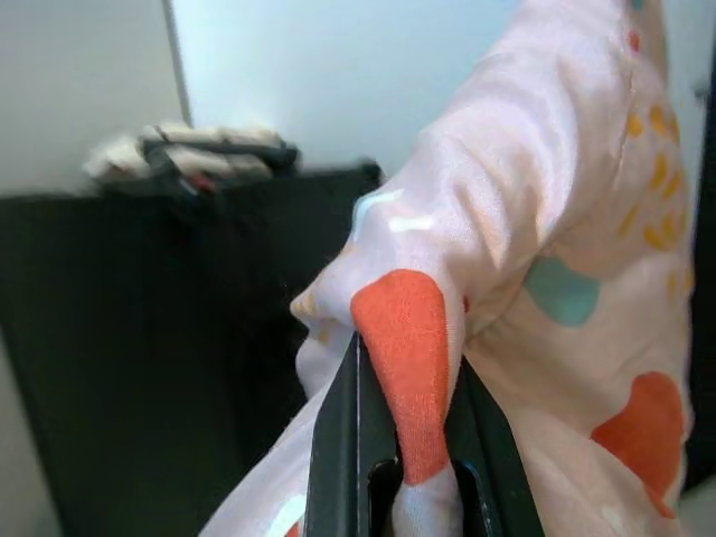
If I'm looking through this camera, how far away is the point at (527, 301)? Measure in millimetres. About 132mm from the camera.
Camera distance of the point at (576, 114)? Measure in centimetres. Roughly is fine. 14cm.
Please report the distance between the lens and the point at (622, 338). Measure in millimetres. The depth is 141mm.
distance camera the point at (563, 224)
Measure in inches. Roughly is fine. It's about 5in away.
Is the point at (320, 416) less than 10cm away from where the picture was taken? yes
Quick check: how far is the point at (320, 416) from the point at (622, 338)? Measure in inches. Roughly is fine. Around 4in, point to point.
